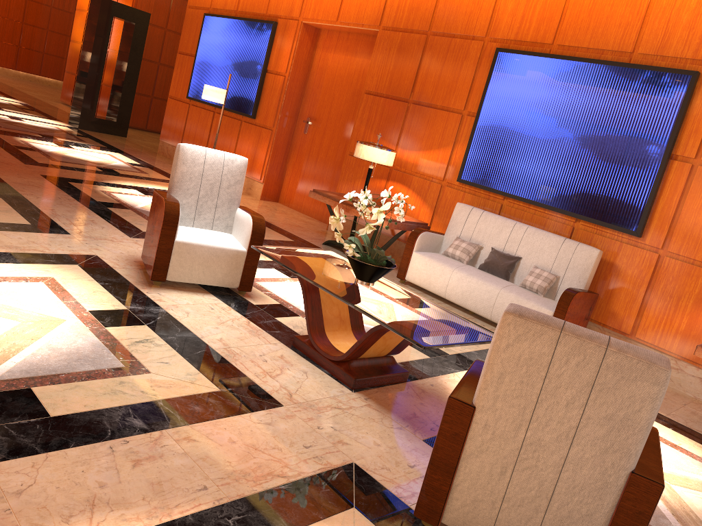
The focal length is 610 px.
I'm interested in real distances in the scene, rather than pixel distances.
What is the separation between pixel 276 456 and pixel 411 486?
23.4 inches

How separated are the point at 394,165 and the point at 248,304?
3479 mm

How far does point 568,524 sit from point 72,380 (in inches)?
83.5

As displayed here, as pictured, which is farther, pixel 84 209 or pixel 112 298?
pixel 84 209

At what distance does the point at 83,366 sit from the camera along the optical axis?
2.86 meters

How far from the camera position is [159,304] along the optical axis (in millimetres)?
3894

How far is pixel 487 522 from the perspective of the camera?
223 centimetres

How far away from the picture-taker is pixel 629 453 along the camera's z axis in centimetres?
196

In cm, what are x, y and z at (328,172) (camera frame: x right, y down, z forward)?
(-33, -94, 861)

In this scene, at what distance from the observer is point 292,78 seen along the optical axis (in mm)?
8822

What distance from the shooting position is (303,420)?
292cm

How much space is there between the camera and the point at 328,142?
8643 millimetres

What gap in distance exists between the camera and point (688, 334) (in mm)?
5043

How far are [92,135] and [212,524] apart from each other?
415 inches

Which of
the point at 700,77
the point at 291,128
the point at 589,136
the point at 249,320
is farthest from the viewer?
the point at 291,128

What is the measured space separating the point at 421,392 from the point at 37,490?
2185 mm

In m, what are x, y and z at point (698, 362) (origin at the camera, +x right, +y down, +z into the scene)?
(2.85, 1.02, 4.98)

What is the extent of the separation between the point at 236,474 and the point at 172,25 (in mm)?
13882

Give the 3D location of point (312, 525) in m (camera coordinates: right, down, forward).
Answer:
(-0.14, 1.03, 2.19)

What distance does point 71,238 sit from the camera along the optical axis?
15.6ft

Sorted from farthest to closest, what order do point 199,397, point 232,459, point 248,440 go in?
point 199,397 → point 248,440 → point 232,459

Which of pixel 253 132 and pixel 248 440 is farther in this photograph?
pixel 253 132
